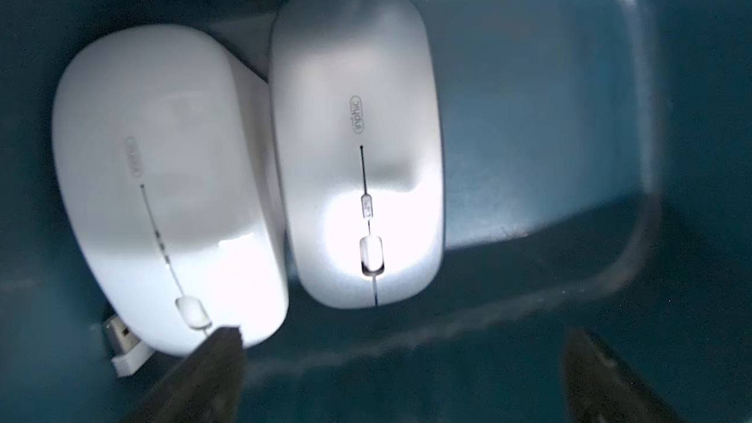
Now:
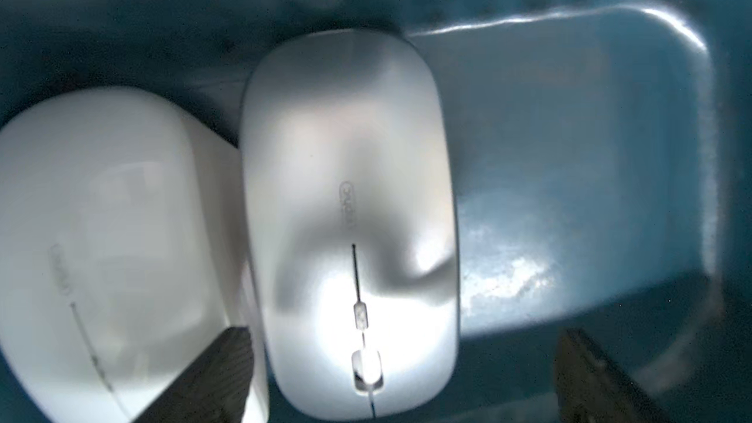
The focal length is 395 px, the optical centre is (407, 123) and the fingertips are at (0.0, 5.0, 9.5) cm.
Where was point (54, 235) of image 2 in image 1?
[127, 131]
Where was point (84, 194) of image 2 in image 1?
[149, 104]
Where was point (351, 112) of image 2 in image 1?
[359, 44]
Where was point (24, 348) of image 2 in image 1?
[94, 229]
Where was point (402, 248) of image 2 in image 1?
[400, 154]
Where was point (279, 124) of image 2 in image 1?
[301, 52]
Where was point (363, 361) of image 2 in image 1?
[368, 247]
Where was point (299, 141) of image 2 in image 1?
[317, 65]
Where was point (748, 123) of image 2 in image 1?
[671, 62]
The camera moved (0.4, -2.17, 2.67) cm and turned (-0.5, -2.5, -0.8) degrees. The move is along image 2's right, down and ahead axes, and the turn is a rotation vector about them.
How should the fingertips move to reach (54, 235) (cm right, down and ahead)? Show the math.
Match in image 1: (127, 131)
Lens distortion: small
With the camera's turn undone = (127, 131) rotated by (0.5, 2.5, 0.8) degrees = (152, 124)
Shift in y = 124 − 235 = -111 px
Pixels from centre = 124 − 123 = 1 px
Depth = (focal length × move down − pixels from centre × move ahead) / shift = (395 × (-2.17) − 1 × 2.67) / (-111) = (-857.15 − 2.67) / (-111) = -859.82 / (-111) = 7.7 cm
Right of the camera = (x − centre x) × depth / focal length = (54 − 407) × 7.7 / 395 = -6.9 cm
Down from the camera = (y − centre y) × depth / focal length = (235 − 123) × 7.7 / 395 = 2.2 cm
Offset = (right, down, depth) − fingertips = (-6.9, 2.2, 7.7) − (0.0, 5.0, 9.5) = (-6.9, -2.8, -1.8) cm
Between the fingers? no
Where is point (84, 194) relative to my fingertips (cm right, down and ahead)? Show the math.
Match in image 1: (149, 104)
Lens distortion: small
With the camera's turn undone = (149, 104) rotated by (0.5, 2.5, 0.8) degrees = (173, 98)
Shift in y = 98 − 194 = -96 px
Pixels from centre = 98 − 123 = -25 px
Depth = (focal length × move down − pixels from centre × move ahead) / shift = (395 × (-2.17) − (-25) × 2.67) / (-96) = (-857.15 − (-66.75)) / (-96) = -790.4 / (-96) = 8.2 cm
Right of the camera = (x − centre x) × depth / focal length = (84 − 407) × 8.2 / 395 = -6.7 cm
Down from the camera = (y − centre y) × depth / focal length = (194 − 123) × 8.2 / 395 = 1.5 cm
Offset = (right, down, depth) − fingertips = (-6.7, 1.5, 8.2) − (0.0, 5.0, 9.5) = (-6.7, -3.5, -1.3) cm
Between the fingers? no
